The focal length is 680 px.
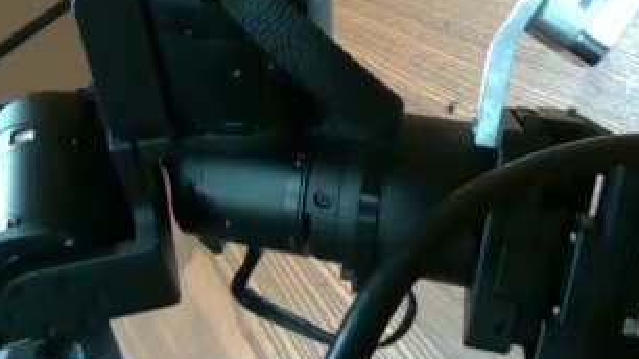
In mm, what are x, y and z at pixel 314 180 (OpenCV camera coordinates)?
(-2, 0, 211)

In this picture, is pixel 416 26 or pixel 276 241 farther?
pixel 416 26

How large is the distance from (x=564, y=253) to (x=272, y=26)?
0.10m

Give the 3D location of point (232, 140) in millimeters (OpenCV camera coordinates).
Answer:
(-26, -12, 206)

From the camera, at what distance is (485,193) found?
108mm

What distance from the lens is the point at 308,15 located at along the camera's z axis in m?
0.18

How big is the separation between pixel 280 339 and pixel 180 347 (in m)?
0.17

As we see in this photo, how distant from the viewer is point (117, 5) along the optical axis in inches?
6.61

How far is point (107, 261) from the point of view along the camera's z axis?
0.20m

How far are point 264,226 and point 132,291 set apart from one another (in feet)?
0.15

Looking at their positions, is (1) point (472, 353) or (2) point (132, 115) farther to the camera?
(1) point (472, 353)

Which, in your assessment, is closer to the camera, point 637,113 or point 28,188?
point 28,188

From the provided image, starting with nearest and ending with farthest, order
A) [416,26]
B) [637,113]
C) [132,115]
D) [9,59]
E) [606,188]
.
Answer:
[606,188] → [132,115] → [637,113] → [416,26] → [9,59]

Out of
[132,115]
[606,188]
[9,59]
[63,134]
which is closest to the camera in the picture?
[606,188]

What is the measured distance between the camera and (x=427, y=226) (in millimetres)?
101

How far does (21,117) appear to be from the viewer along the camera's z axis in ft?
0.74

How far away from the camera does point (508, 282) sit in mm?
181

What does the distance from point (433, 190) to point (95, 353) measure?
7.075 feet

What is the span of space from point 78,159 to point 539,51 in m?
0.28

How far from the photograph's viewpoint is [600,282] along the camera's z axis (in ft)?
0.56

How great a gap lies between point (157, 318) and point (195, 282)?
0.276 feet

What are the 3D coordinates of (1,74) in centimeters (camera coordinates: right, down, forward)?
(-39.7, -13.1, 84.3)

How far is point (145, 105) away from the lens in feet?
0.62
